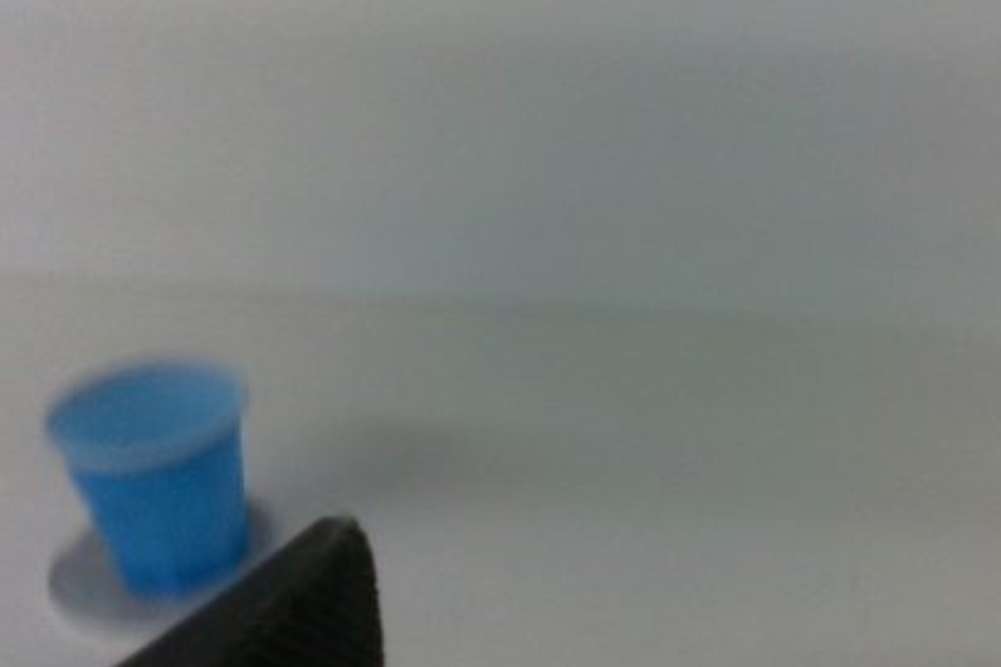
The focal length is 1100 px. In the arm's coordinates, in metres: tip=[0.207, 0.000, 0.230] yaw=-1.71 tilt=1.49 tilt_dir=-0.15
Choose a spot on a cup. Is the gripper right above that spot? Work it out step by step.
Cup: at (157, 475)
Where the gripper would land: below the picture
Error right in the picture ≈ -0.183 m
Error up in the picture ≈ 0.243 m
Picture right, in the arm's axes = (cos(yaw), sin(yaw)) = (cos(-1.71), sin(-1.71)) = (-0.139, -0.990)
Picture up, in the arm's axes = (-sin(yaw), cos(yaw)) = (0.990, -0.139)
Move = error right × picture right + error up × picture up = -0.183 × (-0.139, -0.990) + 0.243 × (0.990, -0.139) = (0.266, 0.147) m
Target = tip + move = (0.207, 0.000) + (0.266, 0.147) = (0.473, 0.147) m
Distance to move = √(0.266² + 0.147²) = 0.304 m
Lined up (within 0.02 m)? 0.304 ≥ 0.02, so no
